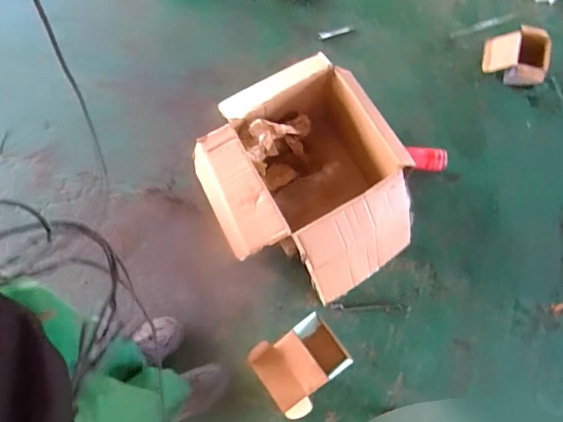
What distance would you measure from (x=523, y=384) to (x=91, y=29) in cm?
168.4

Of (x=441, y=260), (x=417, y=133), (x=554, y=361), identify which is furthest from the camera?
(x=417, y=133)

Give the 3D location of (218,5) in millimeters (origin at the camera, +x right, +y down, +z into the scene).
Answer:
(-212, -693, 1608)

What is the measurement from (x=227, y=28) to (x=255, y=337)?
1014 millimetres

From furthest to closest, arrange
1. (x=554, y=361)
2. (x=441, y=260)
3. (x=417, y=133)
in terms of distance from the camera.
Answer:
(x=417, y=133)
(x=441, y=260)
(x=554, y=361)

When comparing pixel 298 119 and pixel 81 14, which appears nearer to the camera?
pixel 298 119

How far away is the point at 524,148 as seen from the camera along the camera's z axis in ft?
4.780

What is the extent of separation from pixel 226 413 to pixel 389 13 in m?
1.363

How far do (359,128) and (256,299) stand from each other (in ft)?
1.785

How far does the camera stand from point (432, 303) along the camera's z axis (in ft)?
4.352

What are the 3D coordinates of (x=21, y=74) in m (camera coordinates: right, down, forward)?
(-0.889, -0.467, 1.636)

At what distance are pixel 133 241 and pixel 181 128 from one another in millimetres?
374

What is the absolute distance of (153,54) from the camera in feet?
5.134

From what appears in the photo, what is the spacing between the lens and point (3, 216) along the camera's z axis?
4.504 feet

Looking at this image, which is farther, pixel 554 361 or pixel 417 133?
pixel 417 133

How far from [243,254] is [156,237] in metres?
0.324

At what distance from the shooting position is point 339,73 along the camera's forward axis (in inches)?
48.88

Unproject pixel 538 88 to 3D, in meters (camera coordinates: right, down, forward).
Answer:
(0.804, -0.382, 1.493)

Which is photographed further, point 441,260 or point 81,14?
point 81,14

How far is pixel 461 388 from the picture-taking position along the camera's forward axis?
1235mm

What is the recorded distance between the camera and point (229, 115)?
1.263 metres

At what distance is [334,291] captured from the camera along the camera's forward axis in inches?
52.14

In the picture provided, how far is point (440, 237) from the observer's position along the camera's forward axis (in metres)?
1.404
